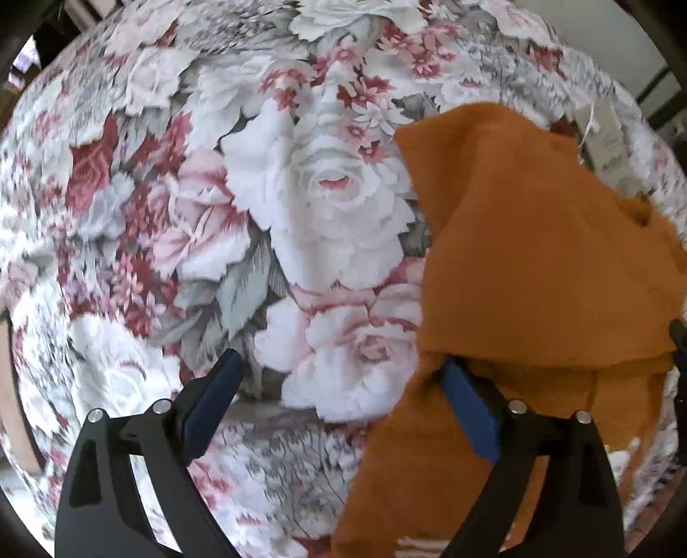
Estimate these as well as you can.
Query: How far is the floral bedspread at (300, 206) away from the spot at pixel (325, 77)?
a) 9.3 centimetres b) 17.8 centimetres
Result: a
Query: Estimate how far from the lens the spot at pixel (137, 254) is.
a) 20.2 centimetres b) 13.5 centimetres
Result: b
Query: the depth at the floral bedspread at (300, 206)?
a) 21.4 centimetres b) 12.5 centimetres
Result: b
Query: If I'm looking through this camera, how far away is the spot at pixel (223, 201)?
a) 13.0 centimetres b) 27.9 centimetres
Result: a
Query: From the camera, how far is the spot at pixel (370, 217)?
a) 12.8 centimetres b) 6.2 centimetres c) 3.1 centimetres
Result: a
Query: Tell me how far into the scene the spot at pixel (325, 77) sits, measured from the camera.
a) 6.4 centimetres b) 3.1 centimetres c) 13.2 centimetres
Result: c
